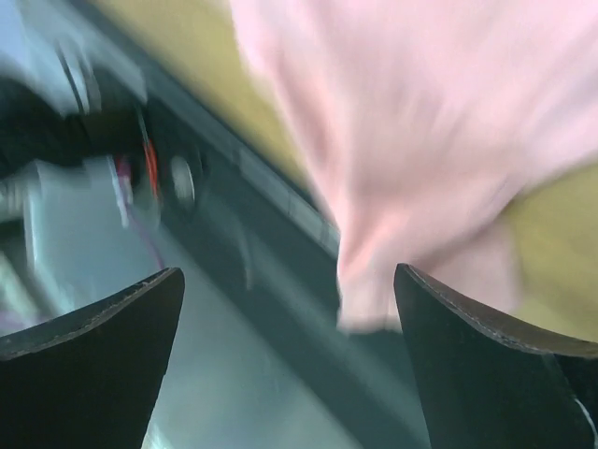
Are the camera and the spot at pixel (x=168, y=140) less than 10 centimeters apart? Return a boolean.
False

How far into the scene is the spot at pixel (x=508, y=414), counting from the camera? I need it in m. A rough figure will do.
0.07 meters.

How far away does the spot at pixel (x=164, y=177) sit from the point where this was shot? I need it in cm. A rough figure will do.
36 centimeters.

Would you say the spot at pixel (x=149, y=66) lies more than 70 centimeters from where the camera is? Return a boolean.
False

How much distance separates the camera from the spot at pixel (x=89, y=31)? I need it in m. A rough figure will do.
0.38 meters.

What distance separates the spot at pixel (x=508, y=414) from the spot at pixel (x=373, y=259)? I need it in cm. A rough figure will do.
17 centimeters.

